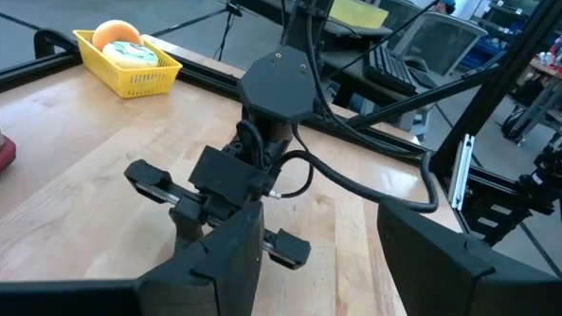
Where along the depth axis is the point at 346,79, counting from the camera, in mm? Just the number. 871
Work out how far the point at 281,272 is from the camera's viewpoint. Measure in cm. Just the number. 32.8
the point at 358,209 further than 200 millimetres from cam yes
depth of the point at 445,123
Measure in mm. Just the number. 3486
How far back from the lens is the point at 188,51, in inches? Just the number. 30.0
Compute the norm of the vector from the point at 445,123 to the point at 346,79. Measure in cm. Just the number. 313.9
